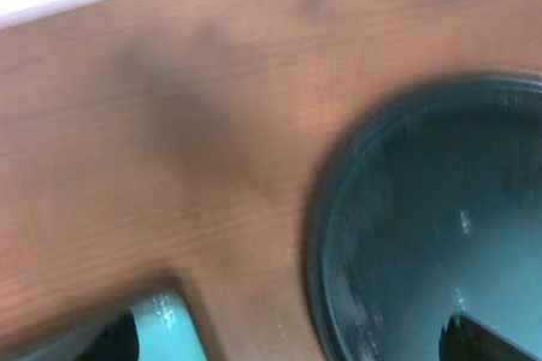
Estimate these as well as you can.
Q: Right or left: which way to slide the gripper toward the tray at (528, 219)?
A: right
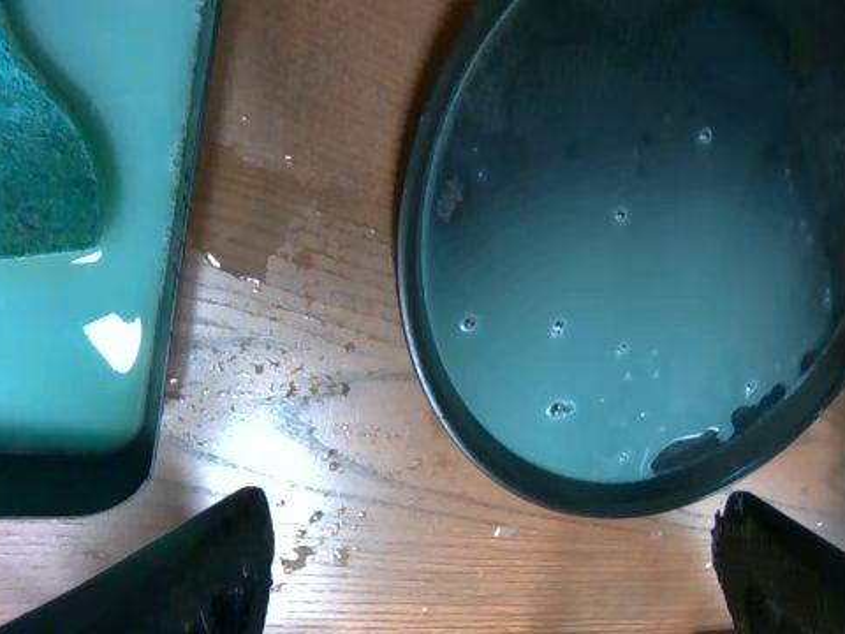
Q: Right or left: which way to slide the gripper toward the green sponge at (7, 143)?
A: left
